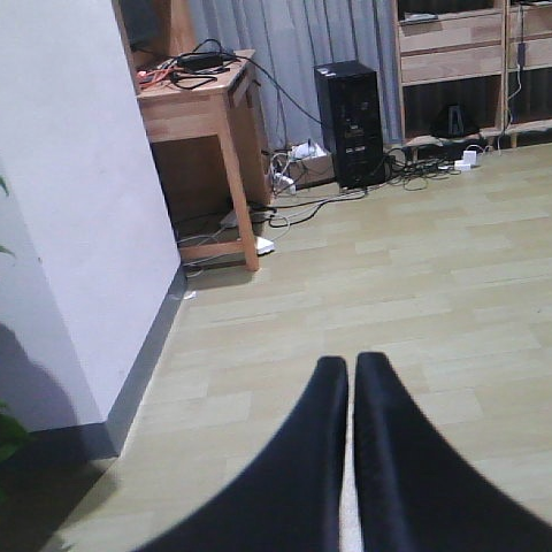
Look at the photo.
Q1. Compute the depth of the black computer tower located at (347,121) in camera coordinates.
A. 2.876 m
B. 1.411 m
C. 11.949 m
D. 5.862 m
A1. A

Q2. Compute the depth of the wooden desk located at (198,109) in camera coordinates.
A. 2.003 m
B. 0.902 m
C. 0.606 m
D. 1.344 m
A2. A

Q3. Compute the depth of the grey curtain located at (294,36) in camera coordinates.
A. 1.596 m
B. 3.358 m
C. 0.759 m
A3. B

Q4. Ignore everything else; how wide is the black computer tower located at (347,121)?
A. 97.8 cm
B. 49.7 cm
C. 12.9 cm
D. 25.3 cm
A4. D

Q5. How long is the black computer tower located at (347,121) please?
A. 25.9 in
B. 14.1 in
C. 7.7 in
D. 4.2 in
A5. A

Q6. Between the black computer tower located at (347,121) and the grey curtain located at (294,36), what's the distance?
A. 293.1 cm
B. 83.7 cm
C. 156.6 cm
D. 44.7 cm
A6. B

